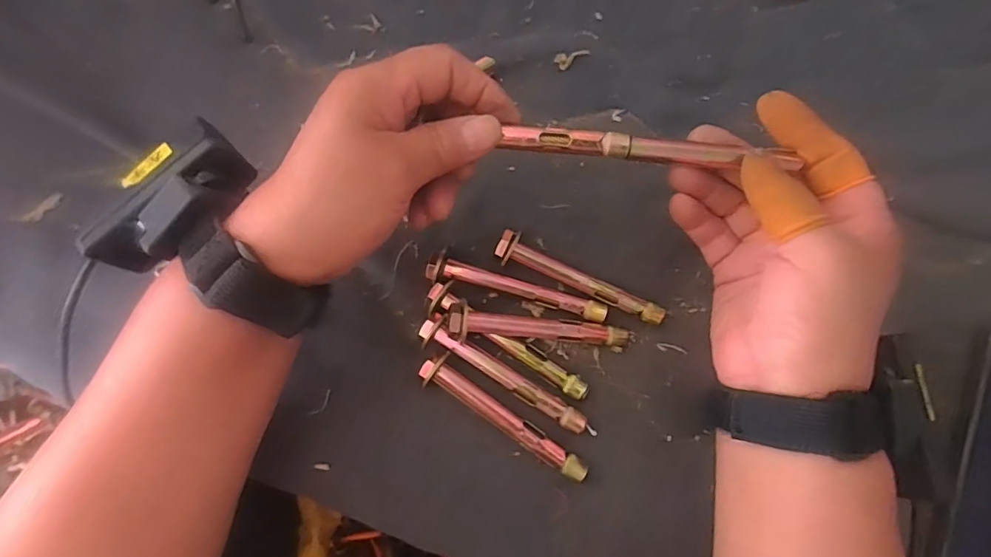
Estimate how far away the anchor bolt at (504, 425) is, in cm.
27.5
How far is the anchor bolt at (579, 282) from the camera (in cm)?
29.2
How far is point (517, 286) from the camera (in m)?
0.28
